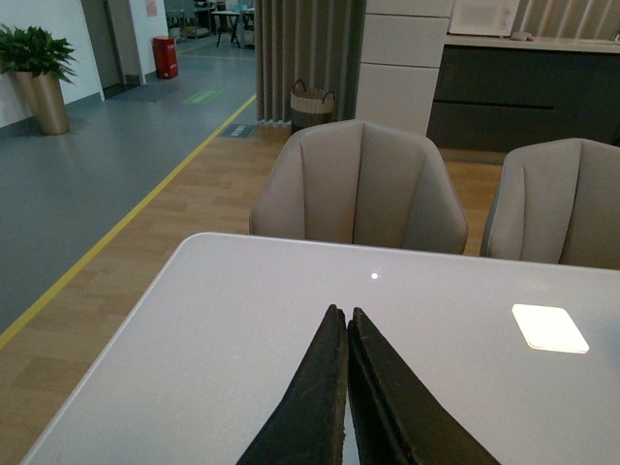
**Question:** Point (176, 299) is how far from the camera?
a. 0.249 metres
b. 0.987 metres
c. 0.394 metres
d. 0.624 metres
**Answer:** d. 0.624 metres

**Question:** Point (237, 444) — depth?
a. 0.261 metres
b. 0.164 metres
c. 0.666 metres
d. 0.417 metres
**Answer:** d. 0.417 metres

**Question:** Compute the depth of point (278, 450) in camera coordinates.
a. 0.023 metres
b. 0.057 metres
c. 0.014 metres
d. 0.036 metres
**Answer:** b. 0.057 metres

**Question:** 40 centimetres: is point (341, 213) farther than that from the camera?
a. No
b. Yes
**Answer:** b. Yes

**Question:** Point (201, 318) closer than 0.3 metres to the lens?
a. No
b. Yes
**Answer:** a. No

